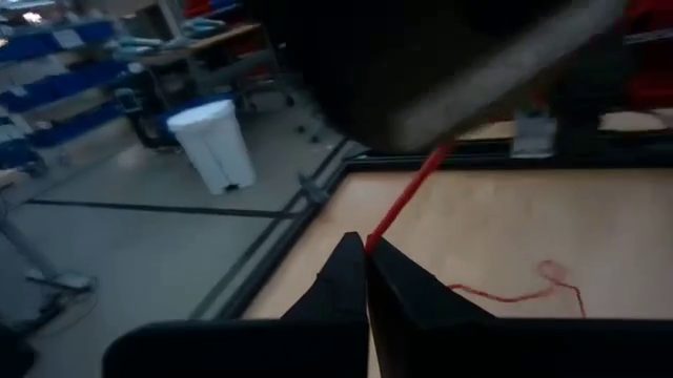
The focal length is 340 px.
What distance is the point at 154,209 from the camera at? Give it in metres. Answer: Around 2.6 m.
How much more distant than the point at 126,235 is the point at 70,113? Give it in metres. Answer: Looks like 2.1 m.
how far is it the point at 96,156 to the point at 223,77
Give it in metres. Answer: That's roughly 2.4 m.
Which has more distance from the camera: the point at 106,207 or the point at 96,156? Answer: My answer is the point at 96,156.
